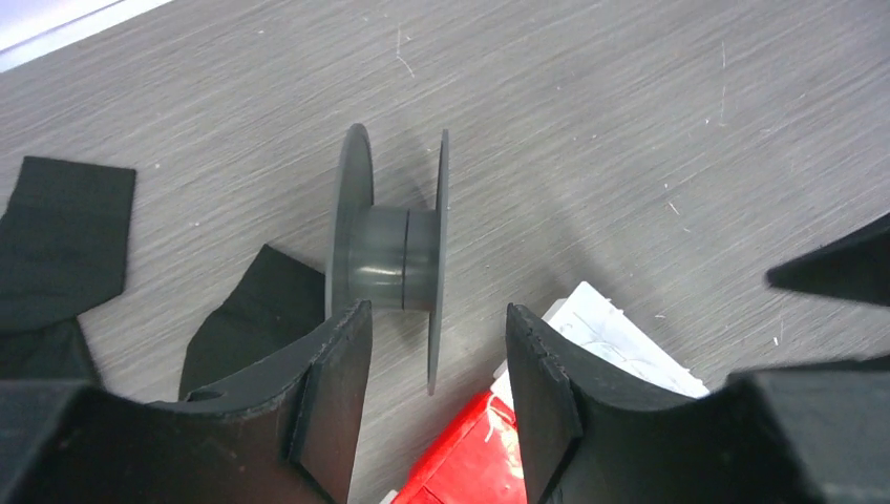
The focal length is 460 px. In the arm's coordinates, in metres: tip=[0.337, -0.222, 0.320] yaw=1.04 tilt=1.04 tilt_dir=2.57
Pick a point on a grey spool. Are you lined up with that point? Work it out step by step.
Grey spool: at (387, 238)
Going straight down, the gripper lands at: (427, 319)
Error right in the image ≈ -0.028 m
Error up in the image ≈ 0.057 m
Image right, in the arm's axes = (cos(yaw), sin(yaw)) = (cos(1.04), sin(1.04)) = (0.506, 0.862)
Image up, in the arm's axes = (-sin(yaw), cos(yaw)) = (-0.862, 0.506)
Move = error right × image right + error up × image up = -0.028 × (0.506, 0.862) + 0.057 × (-0.862, 0.506) = (-0.063, 0.005) m
Goal = tip + move = (0.337, -0.222) + (-0.063, 0.005) = (0.274, -0.217) m
Length of the move = √((-0.063)² + 0.005²) = 0.063 m
Lined up (within 0.02 m)? 0.063 ≥ 0.02, so no
